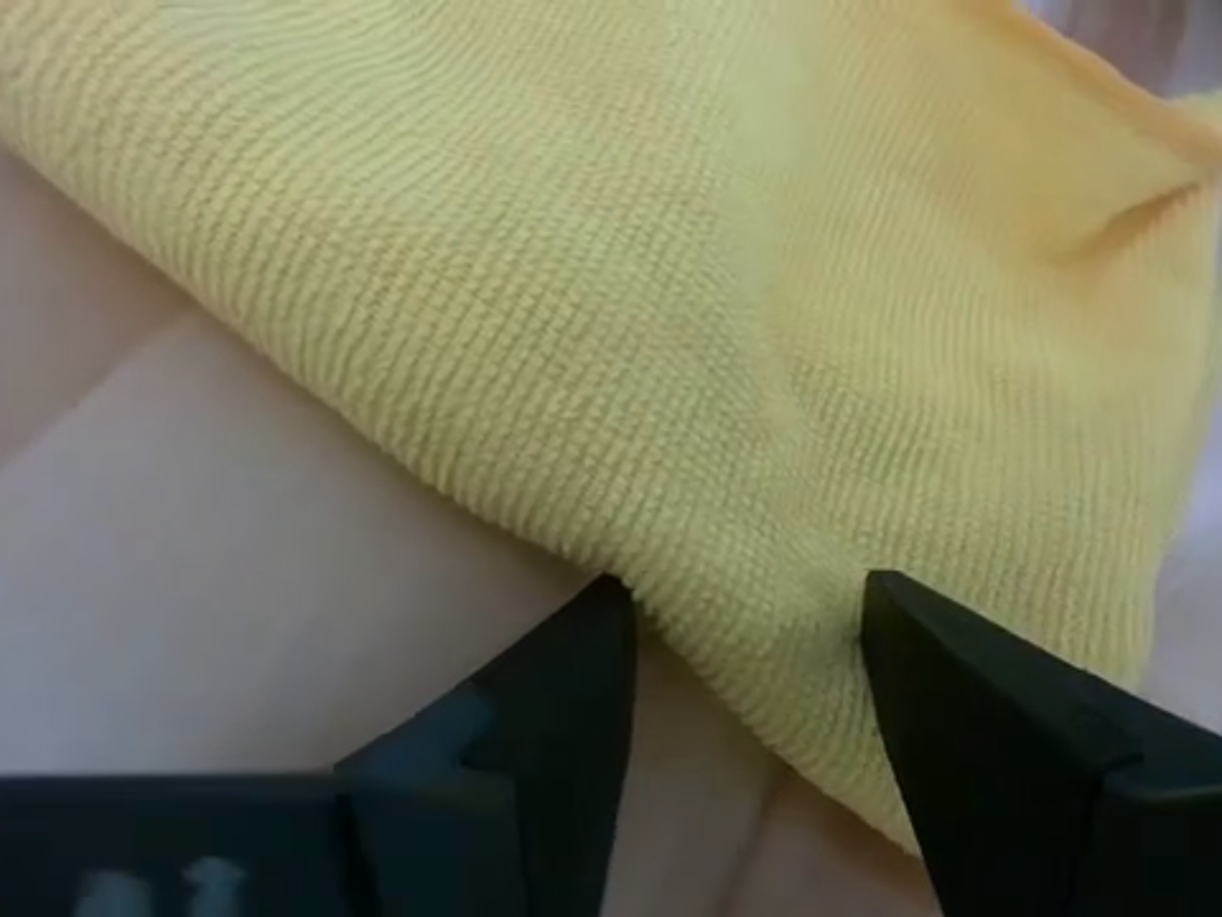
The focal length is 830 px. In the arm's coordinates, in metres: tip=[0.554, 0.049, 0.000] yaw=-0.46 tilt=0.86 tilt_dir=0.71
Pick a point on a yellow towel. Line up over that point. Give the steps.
Yellow towel: pixel (686, 304)
Going straight down, the gripper lands at: (743, 611)
Gap right in the image ~ -0.017 m
Gap up in the image ~ 0.032 m
Image right, in the arm's axes = (cos(yaw), sin(yaw)) = (cos(-0.46), sin(-0.46)) = (0.896, -0.444)
Image up, in the arm's axes = (-sin(yaw), cos(yaw)) = (0.444, 0.896)
Move = gap right * image right + gap up * image up = -0.017 * (0.896, -0.444) + 0.032 * (0.444, 0.896) = (-0.001, 0.036) m
Goal = tip + move = (0.554, 0.049) + (-0.001, 0.036) = (0.553, 0.085) m
Length of the move = sqrt((-0.001)**2 + 0.036**2) = 0.036 m
Lined up already (within 0.02 m)? 0.036 >= 0.02, so no
